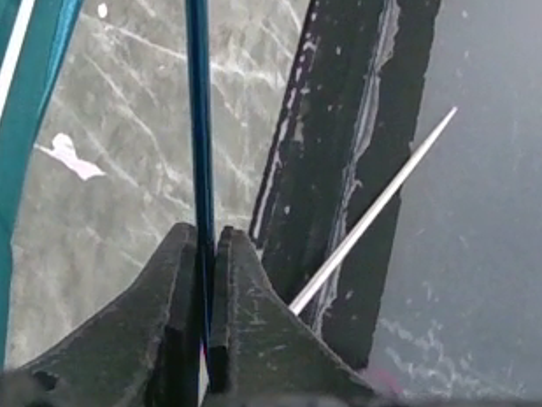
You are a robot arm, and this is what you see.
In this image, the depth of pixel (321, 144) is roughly 0.503 m.
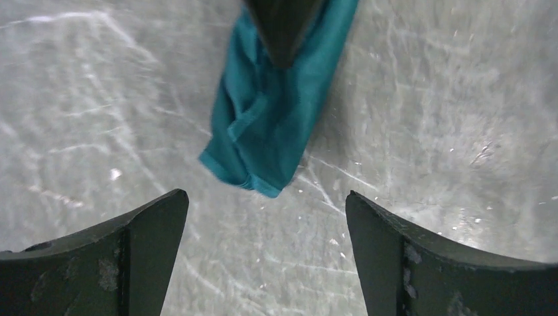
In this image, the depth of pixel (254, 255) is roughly 0.257 m.
